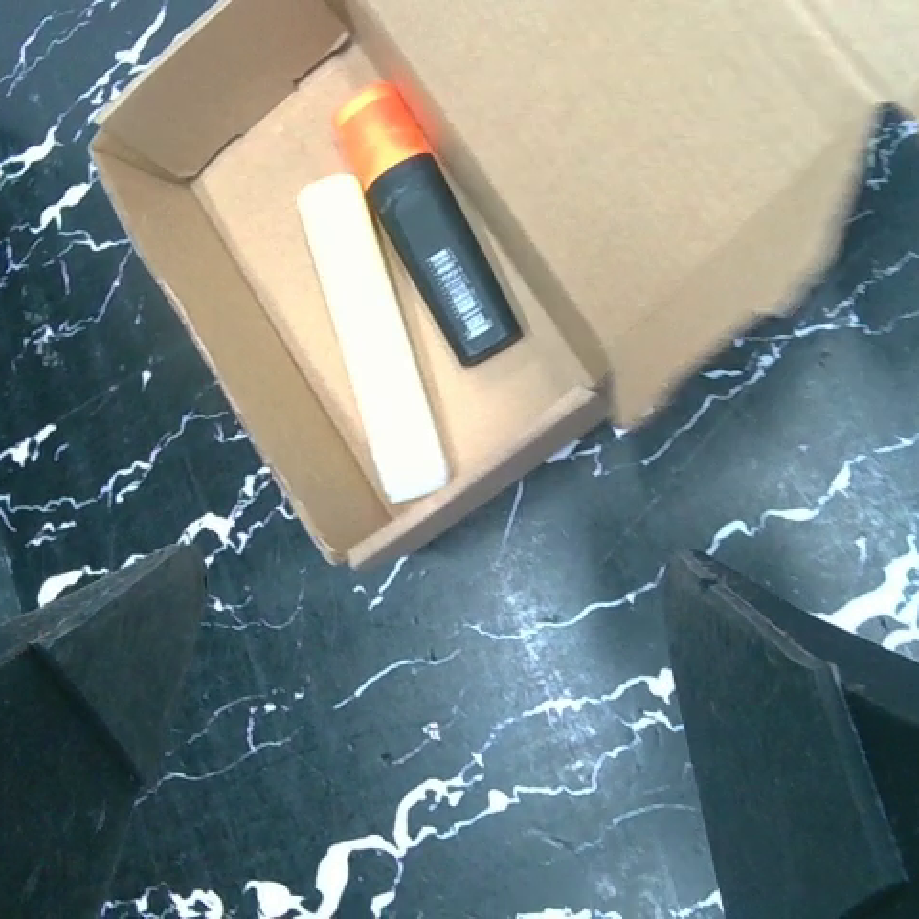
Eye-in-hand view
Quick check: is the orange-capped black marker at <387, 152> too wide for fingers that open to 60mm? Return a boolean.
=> False
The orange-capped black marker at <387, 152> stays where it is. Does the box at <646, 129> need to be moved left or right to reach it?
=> left
